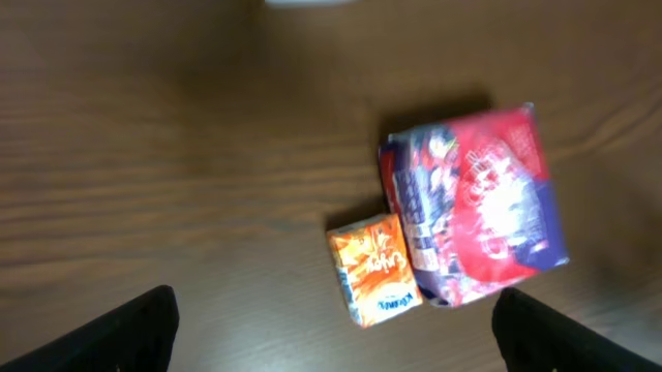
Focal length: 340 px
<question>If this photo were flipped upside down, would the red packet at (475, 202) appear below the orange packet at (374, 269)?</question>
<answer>Yes</answer>
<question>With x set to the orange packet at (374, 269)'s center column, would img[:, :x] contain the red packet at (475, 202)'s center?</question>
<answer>No</answer>
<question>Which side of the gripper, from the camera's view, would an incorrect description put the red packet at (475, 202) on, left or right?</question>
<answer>Left</answer>
